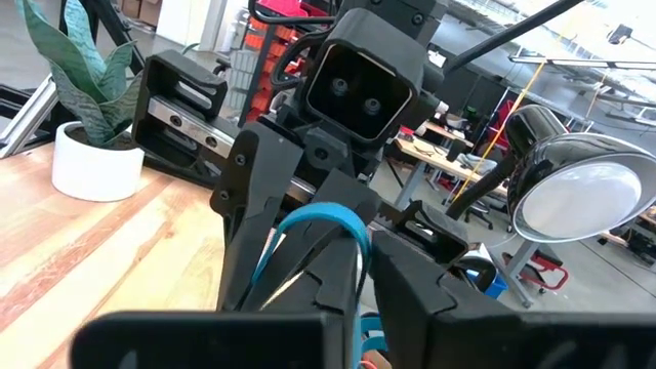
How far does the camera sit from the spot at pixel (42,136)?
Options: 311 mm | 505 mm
505 mm
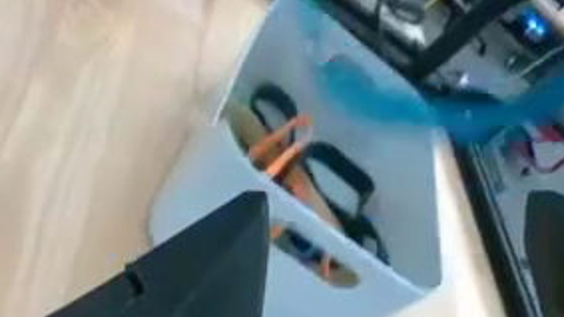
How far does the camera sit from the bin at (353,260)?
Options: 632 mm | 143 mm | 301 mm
301 mm
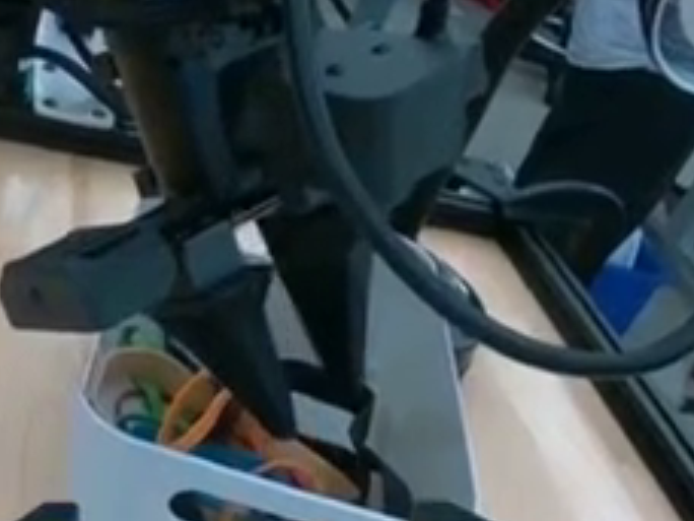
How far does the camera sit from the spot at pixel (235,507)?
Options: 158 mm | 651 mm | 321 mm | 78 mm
321 mm
